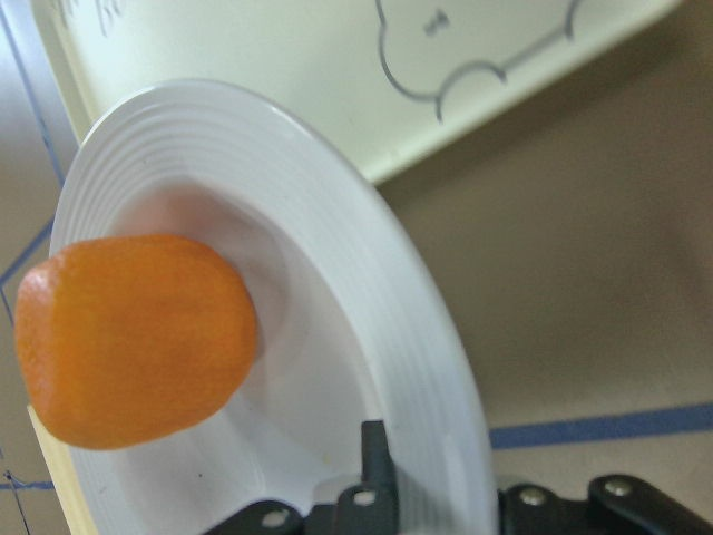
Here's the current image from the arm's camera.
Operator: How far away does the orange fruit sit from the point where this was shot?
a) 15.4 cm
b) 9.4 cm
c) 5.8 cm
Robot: a) 15.4 cm
